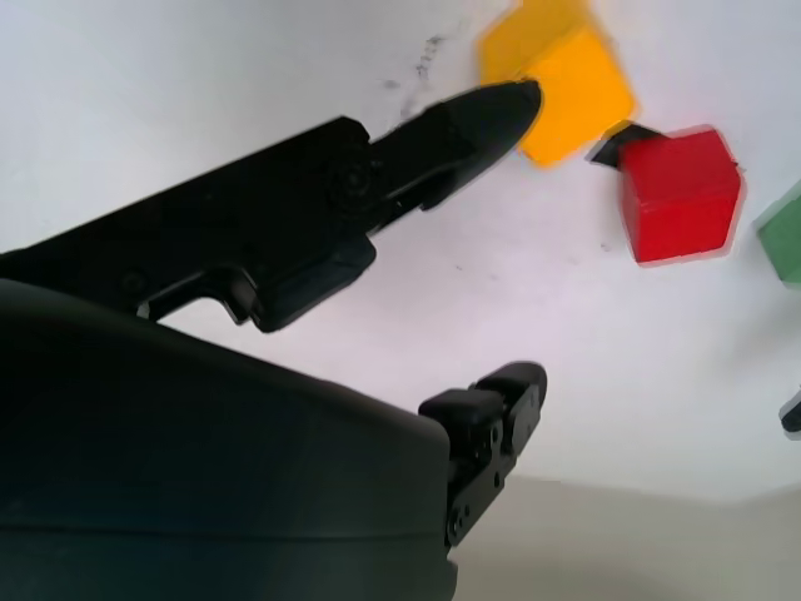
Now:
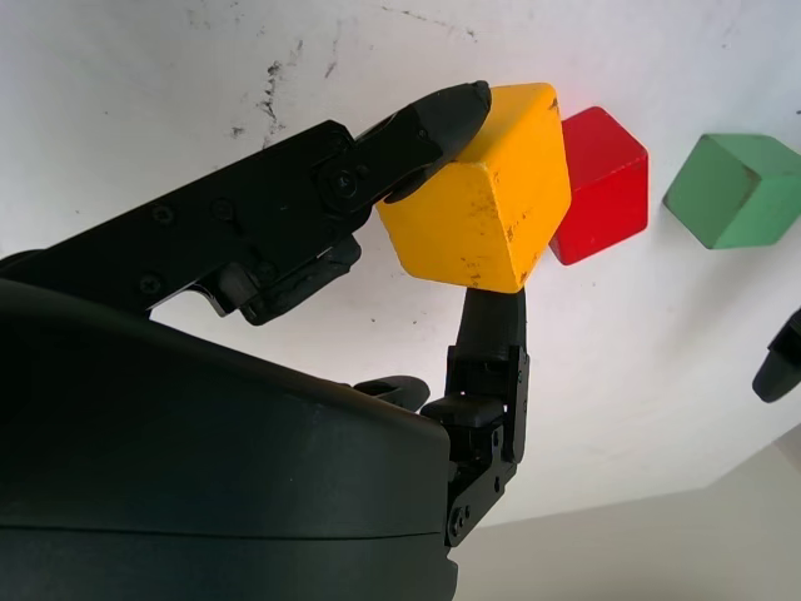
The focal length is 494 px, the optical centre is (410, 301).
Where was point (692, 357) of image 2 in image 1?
[740, 382]
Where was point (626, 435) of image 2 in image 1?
[653, 434]
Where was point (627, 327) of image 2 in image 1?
[683, 335]
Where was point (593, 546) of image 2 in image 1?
[591, 528]
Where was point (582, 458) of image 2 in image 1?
[605, 443]
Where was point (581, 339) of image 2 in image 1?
[635, 334]
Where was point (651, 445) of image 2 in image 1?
[675, 452]
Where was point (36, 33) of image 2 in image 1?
out of view
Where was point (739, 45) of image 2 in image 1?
out of view
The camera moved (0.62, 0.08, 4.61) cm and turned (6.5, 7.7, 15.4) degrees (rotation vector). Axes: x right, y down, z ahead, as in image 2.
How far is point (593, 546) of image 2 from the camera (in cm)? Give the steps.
Same point in image 1: (591, 528)
Lens distortion: small
With the camera's turn undone = (591, 528) rotated by (-6.5, -7.7, -15.4) degrees = (588, 537)
Disparity in y = 537 - 546 = -9 px, too small to triangulate
Depth by eye ≈ 97.5 cm
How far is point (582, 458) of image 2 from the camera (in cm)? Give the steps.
Same point in image 1: (605, 443)
Lens distortion: small
With the camera's turn undone = (605, 443) rotated by (-6.5, -7.7, -15.4) degrees = (574, 449)
Disparity in y = 449 - 458 = -9 px, too small to triangulate
Depth by eye ≈ 60.7 cm
